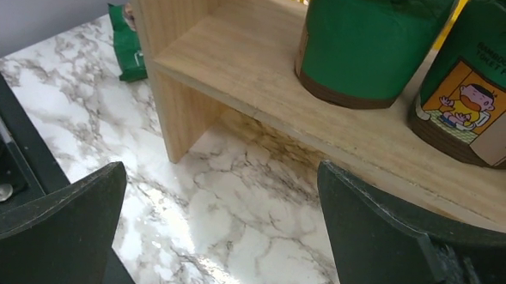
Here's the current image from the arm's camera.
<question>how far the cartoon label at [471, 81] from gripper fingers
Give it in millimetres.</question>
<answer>214mm</answer>
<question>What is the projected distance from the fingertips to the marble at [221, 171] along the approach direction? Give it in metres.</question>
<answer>0.209m</answer>
